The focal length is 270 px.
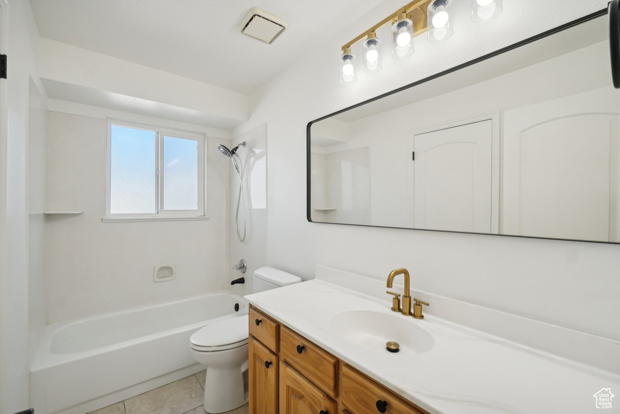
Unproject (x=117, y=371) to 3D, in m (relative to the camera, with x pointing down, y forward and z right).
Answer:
(1.14, 1.84, -1.33)

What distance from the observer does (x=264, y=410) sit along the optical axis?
1.33 meters

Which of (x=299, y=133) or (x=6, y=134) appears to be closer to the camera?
(x=6, y=134)

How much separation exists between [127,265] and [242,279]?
1.06 metres

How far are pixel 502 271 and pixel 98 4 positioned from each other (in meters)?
2.41

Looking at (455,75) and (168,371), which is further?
(168,371)

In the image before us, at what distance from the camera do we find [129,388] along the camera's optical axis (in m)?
1.90

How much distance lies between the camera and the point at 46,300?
2.12 m

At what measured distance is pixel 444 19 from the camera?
1.07 m

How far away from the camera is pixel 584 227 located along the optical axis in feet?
2.68

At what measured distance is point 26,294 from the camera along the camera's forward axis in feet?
4.78

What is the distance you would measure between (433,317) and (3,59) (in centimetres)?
206

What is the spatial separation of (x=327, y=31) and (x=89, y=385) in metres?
2.78

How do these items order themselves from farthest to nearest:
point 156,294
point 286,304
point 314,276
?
point 156,294
point 314,276
point 286,304

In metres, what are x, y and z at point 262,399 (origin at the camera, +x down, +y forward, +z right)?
(0.98, 1.35, -0.24)

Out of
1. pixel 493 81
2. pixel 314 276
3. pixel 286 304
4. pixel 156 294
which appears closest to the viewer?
pixel 493 81

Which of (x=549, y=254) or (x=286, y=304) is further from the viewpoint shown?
(x=286, y=304)

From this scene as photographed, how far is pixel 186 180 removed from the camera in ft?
9.32

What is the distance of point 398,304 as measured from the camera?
1.22 m

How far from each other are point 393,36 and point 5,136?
5.62 feet

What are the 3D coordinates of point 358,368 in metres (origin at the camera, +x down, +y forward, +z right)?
(0.51, 0.83, 0.15)

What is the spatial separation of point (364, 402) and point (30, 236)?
2.02m

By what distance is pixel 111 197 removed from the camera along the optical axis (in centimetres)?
244
